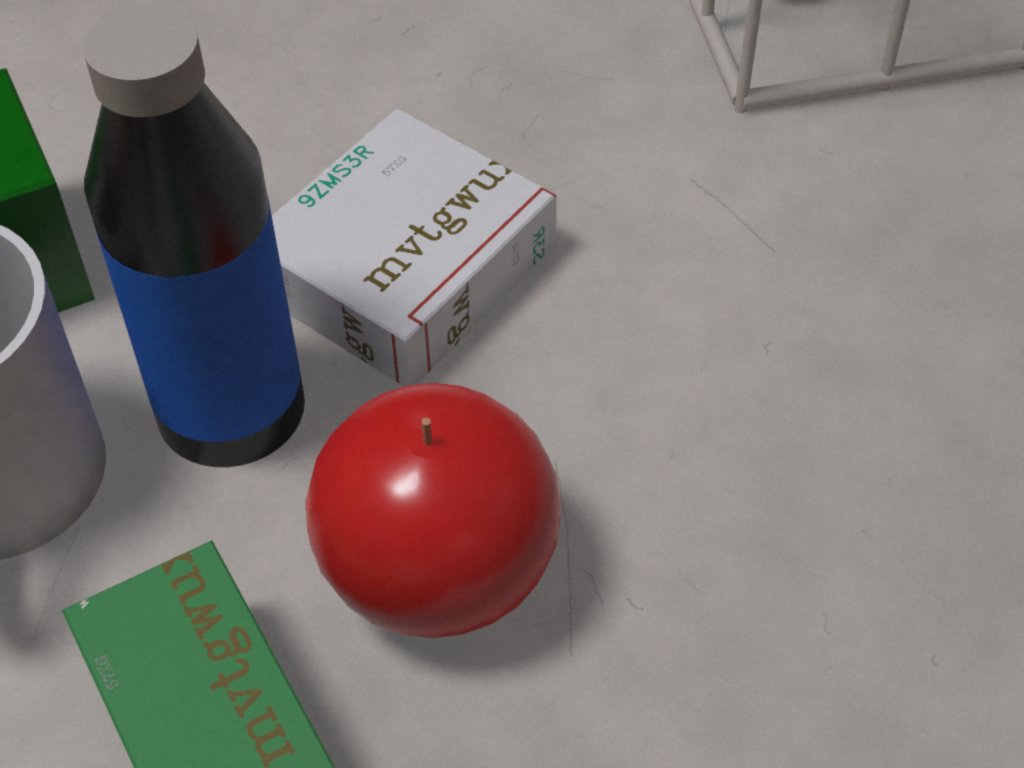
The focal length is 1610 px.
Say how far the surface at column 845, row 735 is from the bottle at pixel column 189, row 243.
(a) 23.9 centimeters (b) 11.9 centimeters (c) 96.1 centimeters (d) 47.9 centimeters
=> (a) 23.9 centimeters
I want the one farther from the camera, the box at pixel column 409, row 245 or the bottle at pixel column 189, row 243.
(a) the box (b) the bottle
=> (a) the box
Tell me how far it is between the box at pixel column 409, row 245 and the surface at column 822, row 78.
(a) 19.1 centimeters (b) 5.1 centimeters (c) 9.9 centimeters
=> (a) 19.1 centimeters
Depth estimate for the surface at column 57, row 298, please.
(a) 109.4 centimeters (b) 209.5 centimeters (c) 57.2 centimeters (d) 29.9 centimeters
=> (c) 57.2 centimeters
